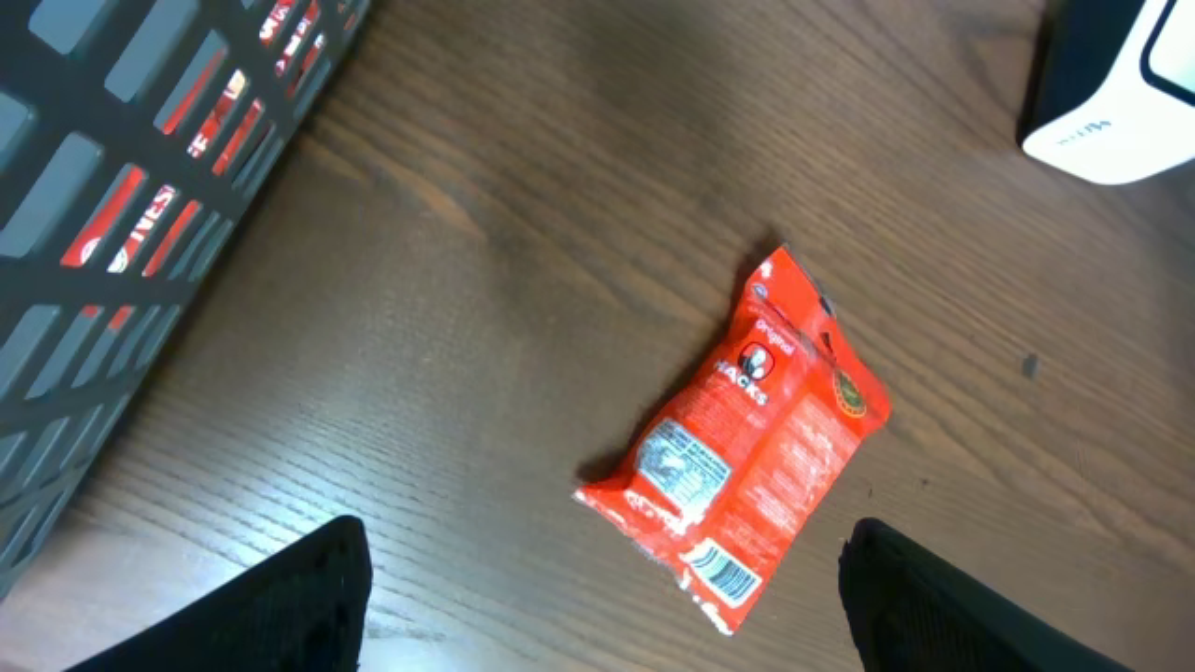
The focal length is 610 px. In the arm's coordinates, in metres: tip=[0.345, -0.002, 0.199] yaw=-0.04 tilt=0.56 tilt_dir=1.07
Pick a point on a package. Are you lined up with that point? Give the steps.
Package: at (81, 251)
Going straight down, the gripper lands at: (482, 421)
Offset right in the image ~ -0.103 m
Offset up in the image ~ 0.053 m
Image right, in the arm's axes = (cos(yaw), sin(yaw)) = (cos(-0.04), sin(-0.04)) = (0.999, -0.040)
Image up, in the arm's axes = (-sin(yaw), cos(yaw)) = (0.040, 0.999)
Move = offset right * image right + offset up * image up = -0.103 * (0.999, -0.040) + 0.053 * (0.040, 0.999) = (-0.101, 0.057) m
Target = tip + move = (0.345, -0.002) + (-0.101, 0.057) = (0.244, 0.055) m
Length of the move = sqrt((-0.101)**2 + 0.057**2) = 0.116 m
Lined up (within 0.02 m)? 0.116 >= 0.02, so no
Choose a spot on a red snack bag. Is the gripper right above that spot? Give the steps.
Red snack bag: at (716, 488)
Going straight down, the gripper lands at: (482, 421)
Offset right in the image ~ 0.108 m
Offset up in the image ~ -0.031 m
Image right, in the arm's axes = (cos(yaw), sin(yaw)) = (cos(-0.04), sin(-0.04)) = (0.999, -0.040)
Image up, in the arm's axes = (-sin(yaw), cos(yaw)) = (0.040, 0.999)
Move = offset right * image right + offset up * image up = 0.108 * (0.999, -0.040) + (-0.031) * (0.040, 0.999) = (0.107, -0.035) m
Target = tip + move = (0.345, -0.002) + (0.107, -0.035) = (0.452, -0.037) m
Length of the move = sqrt(0.107**2 + (-0.035)**2) = 0.113 m
Lined up (within 0.02 m)? 0.113 >= 0.02, so no
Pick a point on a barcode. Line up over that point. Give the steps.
Barcode: at (729, 577)
Going straight down, the gripper lands at: (482, 421)
Offset right in the image ~ 0.120 m
Offset up in the image ~ -0.076 m
Image right, in the arm's axes = (cos(yaw), sin(yaw)) = (cos(-0.04), sin(-0.04)) = (0.999, -0.040)
Image up, in the arm's axes = (-sin(yaw), cos(yaw)) = (0.040, 0.999)
Move = offset right * image right + offset up * image up = 0.120 * (0.999, -0.040) + (-0.076) * (0.040, 0.999) = (0.117, -0.081) m
Target = tip + move = (0.345, -0.002) + (0.117, -0.081) = (0.462, -0.083) m
Length of the move = sqrt(0.117**2 + (-0.081)**2) = 0.142 m
Lined up before the move (within 0.02 m)? 0.142 >= 0.02, so no
